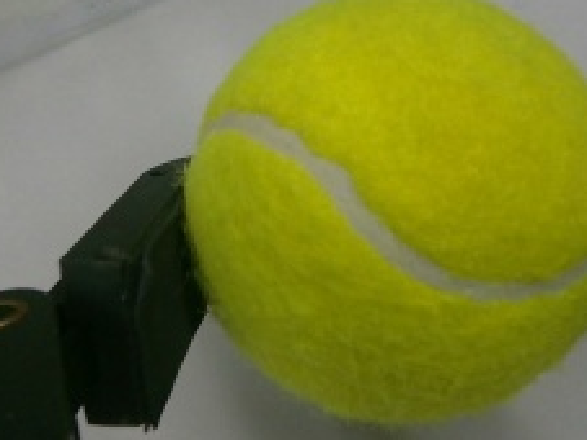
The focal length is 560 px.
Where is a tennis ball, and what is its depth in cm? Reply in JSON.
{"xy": [404, 226], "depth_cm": 6.1}
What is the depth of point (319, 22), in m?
0.07
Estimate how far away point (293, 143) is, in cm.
6.4
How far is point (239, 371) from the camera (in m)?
0.13
